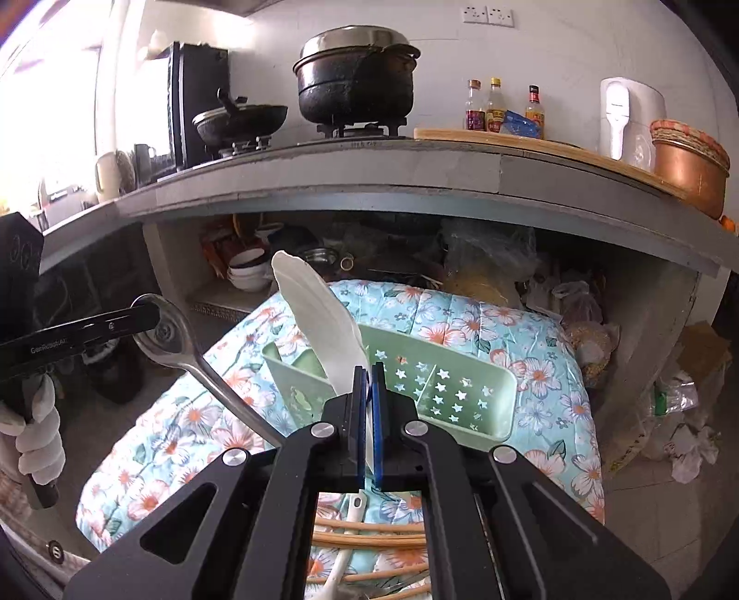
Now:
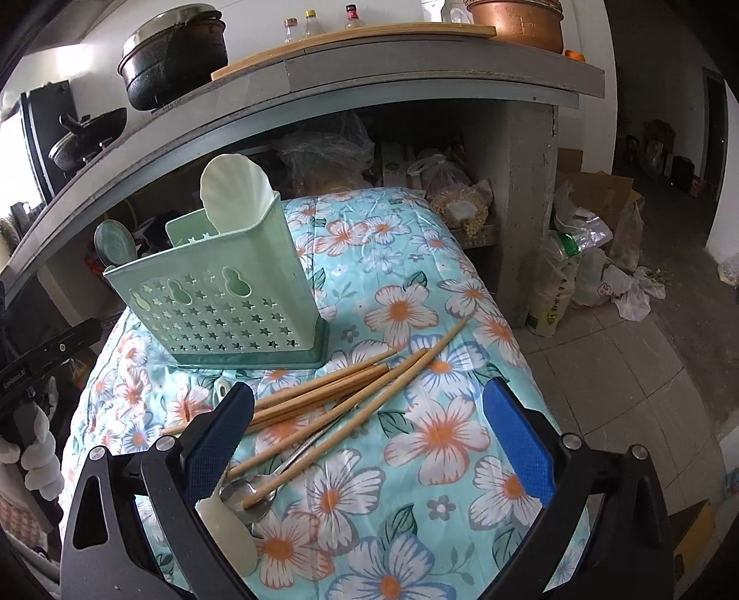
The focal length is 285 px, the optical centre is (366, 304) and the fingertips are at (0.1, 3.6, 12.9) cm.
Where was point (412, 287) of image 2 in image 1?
[553, 457]
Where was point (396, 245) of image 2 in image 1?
[548, 402]
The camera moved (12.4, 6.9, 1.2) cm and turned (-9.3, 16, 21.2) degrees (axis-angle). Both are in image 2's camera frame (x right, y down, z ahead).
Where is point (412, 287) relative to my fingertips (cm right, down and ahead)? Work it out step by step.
In image 1: (553, 457)
Lens distortion: too large to triangulate
Estimated depth ~ 28.5 cm
Right of the camera = (x - centre x) * depth / focal length = (412 - 366) * 28.5 / 285 = 4.6 cm
Down from the camera = (y - centre y) * depth / focal length = (287 - 304) * 28.5 / 285 = -1.7 cm
Offset = (right, down, depth) - fingertips = (4.6, -1.7, 28.5) - (0.1, 3.6, 12.9) = (4.5, -5.3, 15.6) cm
Between the fingers? no
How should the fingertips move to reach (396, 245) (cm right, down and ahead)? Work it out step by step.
In image 1: (548, 402)
Lens distortion: too large to triangulate
Estimated depth ~ 34.7 cm
Right of the camera ~ 3.8 cm
Down from the camera ~ -7.3 cm
Offset = (right, down, depth) - fingertips = (3.8, -7.3, 34.7) - (0.1, 3.6, 12.9) = (3.7, -10.9, 21.8) cm
Between the fingers? no
